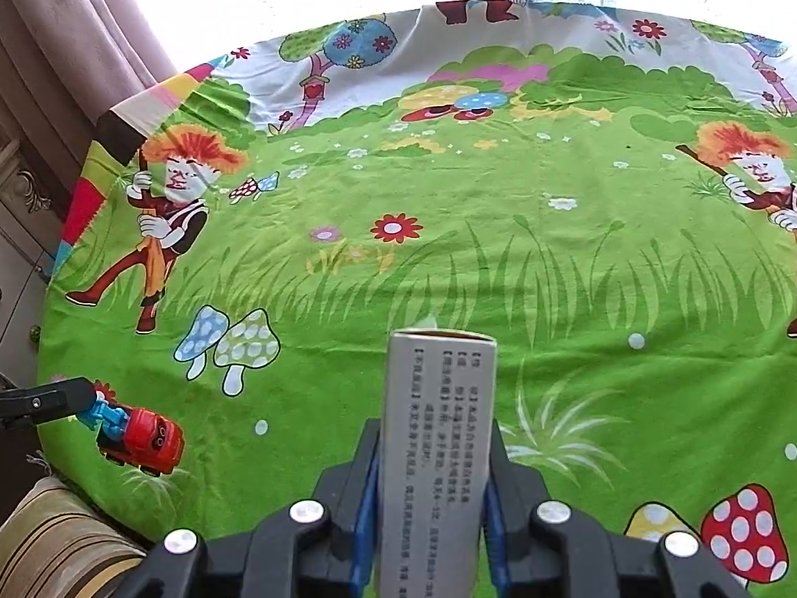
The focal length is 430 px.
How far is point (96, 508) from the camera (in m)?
0.234
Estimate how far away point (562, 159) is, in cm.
33.4
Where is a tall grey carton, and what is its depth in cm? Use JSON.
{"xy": [435, 464], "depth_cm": 9.0}
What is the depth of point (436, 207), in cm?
32.5
